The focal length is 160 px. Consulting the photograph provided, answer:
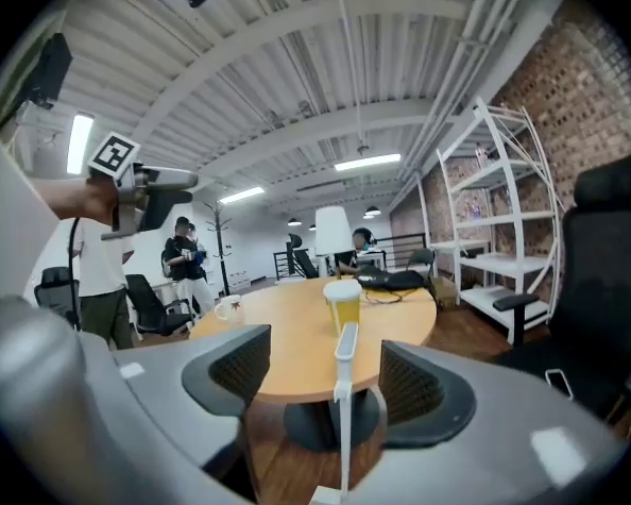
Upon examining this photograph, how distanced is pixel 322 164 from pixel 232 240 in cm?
344.7

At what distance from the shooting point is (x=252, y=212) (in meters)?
5.222

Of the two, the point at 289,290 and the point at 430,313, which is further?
the point at 289,290

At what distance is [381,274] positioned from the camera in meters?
0.727

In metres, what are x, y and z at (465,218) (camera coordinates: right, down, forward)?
(2.347, -0.536, 1.894)

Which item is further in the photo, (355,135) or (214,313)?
(355,135)

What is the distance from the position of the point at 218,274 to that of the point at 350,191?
179.55 inches

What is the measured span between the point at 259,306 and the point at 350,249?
470 millimetres

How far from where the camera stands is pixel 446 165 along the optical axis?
6.885ft

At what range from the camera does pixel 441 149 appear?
6.874 ft

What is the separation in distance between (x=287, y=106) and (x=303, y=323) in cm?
253.4

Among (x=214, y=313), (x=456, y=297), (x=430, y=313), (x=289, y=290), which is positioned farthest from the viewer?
(x=456, y=297)

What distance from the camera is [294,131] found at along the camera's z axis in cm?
204.7

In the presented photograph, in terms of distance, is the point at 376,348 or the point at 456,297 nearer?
the point at 376,348

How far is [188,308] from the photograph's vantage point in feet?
4.571

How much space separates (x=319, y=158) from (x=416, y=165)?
227.7 cm

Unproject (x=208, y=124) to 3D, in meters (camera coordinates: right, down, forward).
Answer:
(-1.534, -1.799, 1.673)

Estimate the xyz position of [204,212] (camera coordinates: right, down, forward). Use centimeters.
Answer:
(-296.7, -107.0, 374.7)

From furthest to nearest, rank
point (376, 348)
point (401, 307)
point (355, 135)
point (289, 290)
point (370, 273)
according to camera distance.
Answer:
1. point (355, 135)
2. point (289, 290)
3. point (370, 273)
4. point (401, 307)
5. point (376, 348)

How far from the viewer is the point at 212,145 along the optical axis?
213.3cm

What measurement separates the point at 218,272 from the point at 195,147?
10.196 ft

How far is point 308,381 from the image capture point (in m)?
0.232

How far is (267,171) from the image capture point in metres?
3.489
